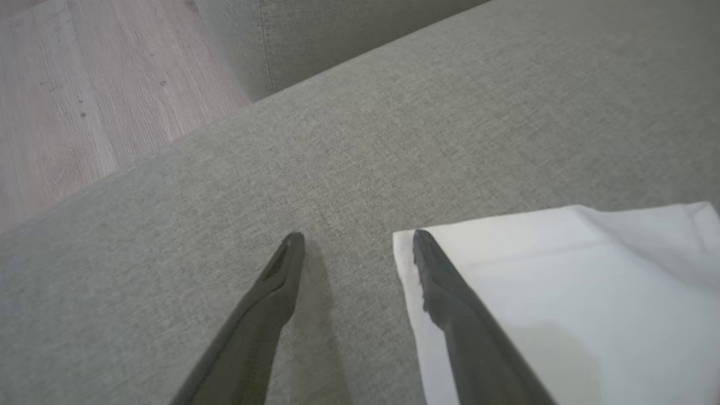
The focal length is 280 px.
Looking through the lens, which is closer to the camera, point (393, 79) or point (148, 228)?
point (148, 228)

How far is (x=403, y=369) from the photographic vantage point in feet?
0.289

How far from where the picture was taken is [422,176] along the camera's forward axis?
11.1cm

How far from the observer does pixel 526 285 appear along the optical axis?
0.312 feet

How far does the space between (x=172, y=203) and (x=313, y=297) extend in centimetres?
7.4

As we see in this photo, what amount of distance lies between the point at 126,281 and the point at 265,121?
0.086 meters

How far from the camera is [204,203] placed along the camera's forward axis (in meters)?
0.113

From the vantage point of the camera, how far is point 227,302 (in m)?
0.096

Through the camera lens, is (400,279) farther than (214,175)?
No

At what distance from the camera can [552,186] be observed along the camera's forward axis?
0.355 ft

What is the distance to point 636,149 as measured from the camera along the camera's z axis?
0.113 meters

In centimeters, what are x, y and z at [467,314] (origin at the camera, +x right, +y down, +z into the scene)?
(2.6, 2.8, 6.8)

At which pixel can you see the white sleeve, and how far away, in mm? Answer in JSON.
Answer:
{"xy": [564, 295], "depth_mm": 94}

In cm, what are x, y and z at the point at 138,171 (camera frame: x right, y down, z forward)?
(-10.6, -1.5, 13.2)

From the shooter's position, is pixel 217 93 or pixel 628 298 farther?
pixel 217 93

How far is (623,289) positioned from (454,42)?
130 millimetres

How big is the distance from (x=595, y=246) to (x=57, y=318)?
0.659 feet

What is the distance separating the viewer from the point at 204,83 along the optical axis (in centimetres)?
53.8
